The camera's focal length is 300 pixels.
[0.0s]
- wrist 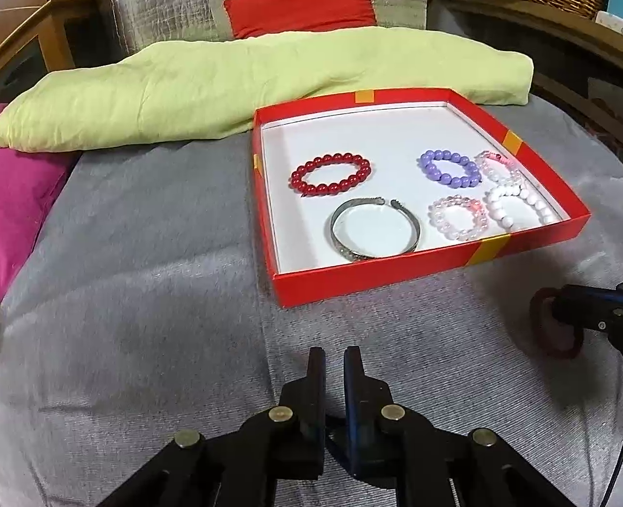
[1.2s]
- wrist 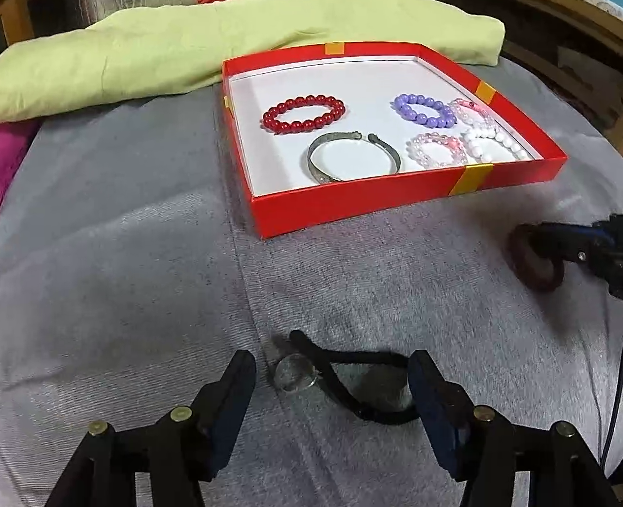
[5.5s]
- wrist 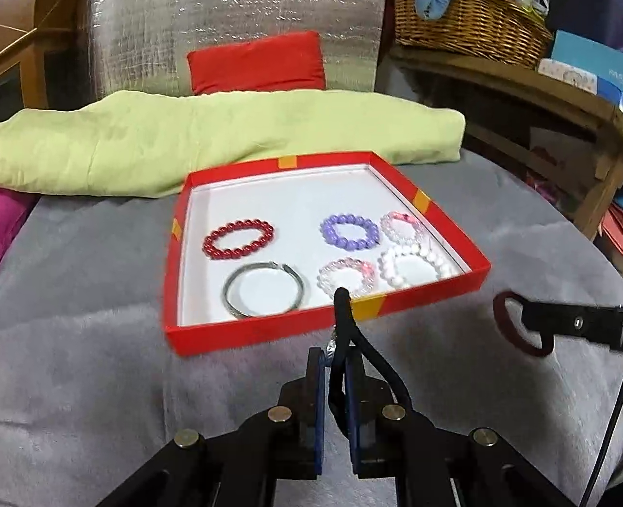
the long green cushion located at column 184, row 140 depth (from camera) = 37.6 cm
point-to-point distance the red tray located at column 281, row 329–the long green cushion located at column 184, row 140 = 32.2 cm
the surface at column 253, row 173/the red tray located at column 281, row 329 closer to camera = the red tray located at column 281, row 329
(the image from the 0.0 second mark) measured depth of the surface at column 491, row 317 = 15.7 cm
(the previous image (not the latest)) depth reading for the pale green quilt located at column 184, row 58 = 27.4 cm
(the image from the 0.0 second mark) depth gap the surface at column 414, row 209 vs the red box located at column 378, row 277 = 4.7 cm
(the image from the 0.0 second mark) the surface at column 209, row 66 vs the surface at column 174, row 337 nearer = the surface at column 174, row 337
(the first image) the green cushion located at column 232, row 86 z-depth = 32.4 cm
